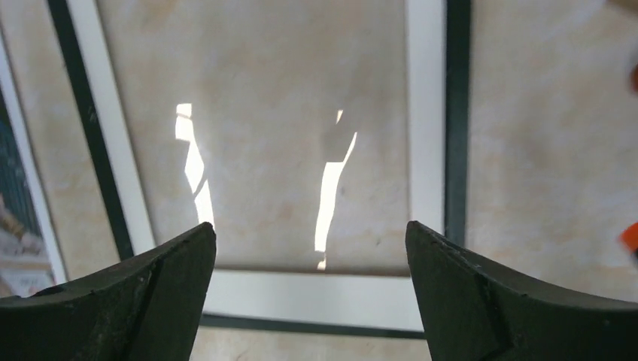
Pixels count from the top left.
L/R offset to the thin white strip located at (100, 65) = Left 19.3 centimeters.
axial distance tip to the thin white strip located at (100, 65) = 18.7 centimeters.
